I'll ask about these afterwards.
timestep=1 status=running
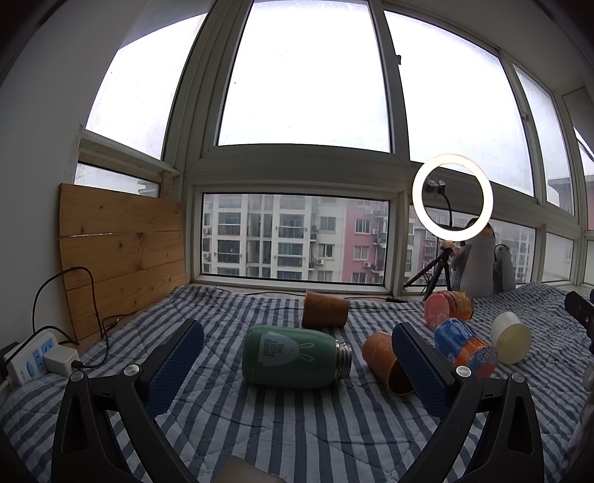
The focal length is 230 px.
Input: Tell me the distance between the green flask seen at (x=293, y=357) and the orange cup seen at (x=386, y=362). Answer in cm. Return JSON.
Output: {"value_cm": 10.8}
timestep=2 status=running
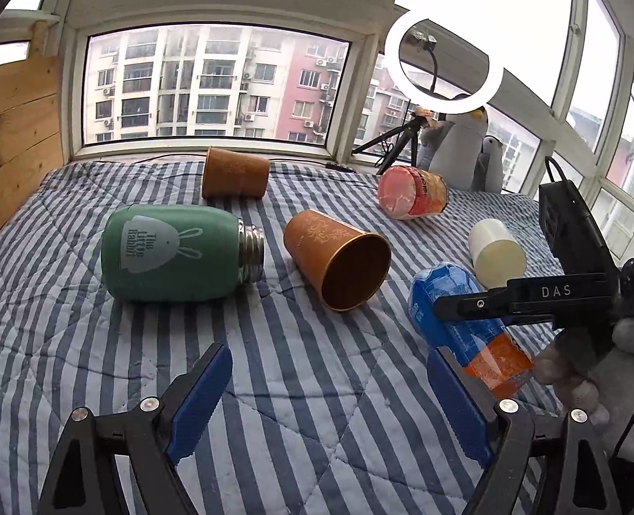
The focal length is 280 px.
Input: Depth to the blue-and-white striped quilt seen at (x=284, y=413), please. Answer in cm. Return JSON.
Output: {"value_cm": 14.9}
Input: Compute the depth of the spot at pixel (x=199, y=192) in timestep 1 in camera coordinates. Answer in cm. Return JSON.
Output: {"value_cm": 70.8}
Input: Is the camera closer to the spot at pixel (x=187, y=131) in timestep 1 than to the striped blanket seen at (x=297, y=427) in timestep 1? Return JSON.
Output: {"value": false}
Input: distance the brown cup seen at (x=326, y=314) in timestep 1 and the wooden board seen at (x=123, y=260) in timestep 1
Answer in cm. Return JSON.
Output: {"value_cm": 44.1}
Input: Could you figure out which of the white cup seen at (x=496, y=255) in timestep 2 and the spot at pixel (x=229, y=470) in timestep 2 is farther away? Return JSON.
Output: {"value": "white cup seen at (x=496, y=255) in timestep 2"}
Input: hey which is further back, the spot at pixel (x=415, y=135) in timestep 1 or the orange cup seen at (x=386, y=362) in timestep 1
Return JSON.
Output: {"value": "spot at pixel (x=415, y=135) in timestep 1"}
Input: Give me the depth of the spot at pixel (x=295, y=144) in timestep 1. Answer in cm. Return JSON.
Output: {"value_cm": 64.8}
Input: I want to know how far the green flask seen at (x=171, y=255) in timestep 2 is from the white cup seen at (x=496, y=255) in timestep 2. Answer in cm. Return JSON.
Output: {"value_cm": 34.3}
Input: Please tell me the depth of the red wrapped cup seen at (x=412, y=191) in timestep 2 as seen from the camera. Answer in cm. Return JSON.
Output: {"value_cm": 37.4}
